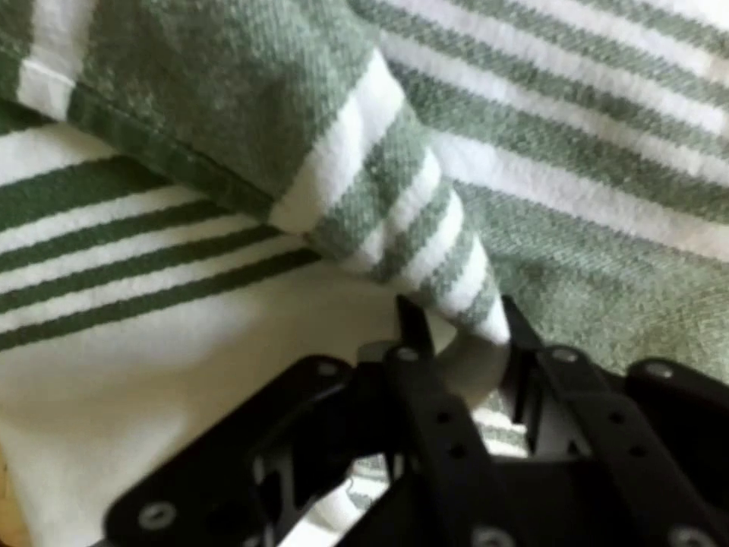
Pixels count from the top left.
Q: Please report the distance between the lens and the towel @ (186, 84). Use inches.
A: Depth: 5.3 inches.
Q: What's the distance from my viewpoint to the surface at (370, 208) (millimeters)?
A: About 133 millimeters from the camera.
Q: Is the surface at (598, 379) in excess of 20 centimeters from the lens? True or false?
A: False
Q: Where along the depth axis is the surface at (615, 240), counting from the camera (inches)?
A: The camera is 6.8 inches from the surface at (615, 240).
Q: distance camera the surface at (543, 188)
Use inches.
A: It's about 6.5 inches away.
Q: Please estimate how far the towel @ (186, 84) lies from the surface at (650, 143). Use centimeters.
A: 12.5 centimeters or so.
